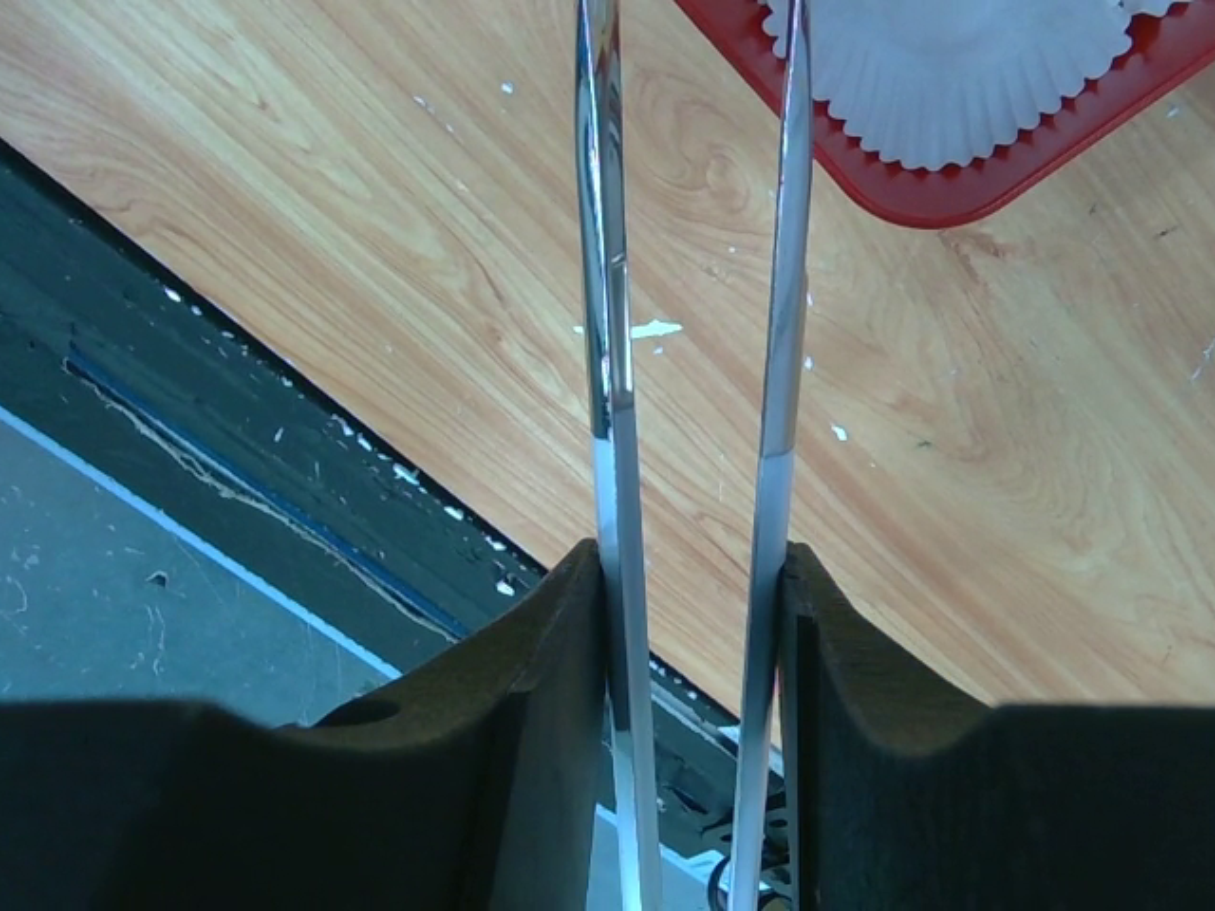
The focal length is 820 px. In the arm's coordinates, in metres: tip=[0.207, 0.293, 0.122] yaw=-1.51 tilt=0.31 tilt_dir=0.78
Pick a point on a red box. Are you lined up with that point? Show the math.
Red box: pixel (948, 198)
Spot straight below the gripper: (787, 308)
Offset right in the picture ≈ 0.036 m
Offset up in the picture ≈ 0.053 m
Picture right, in the arm's axes = (cos(yaw), sin(yaw)) = (cos(-1.51), sin(-1.51)) = (0.061, -0.998)
Picture up, in the arm's axes = (-sin(yaw), cos(yaw)) = (0.998, 0.061)
Move = offset right × picture right + offset up × picture up = 0.036 × (0.061, -0.998) + 0.053 × (0.998, 0.061) = (0.055, -0.033) m
Target = tip + move = (0.207, 0.293) + (0.055, -0.033) = (0.262, 0.260) m
Length of the move = √(0.055² + (-0.033)²) = 0.064 m
Lined up (within 0.02 m)? 0.064 ≥ 0.02, so no
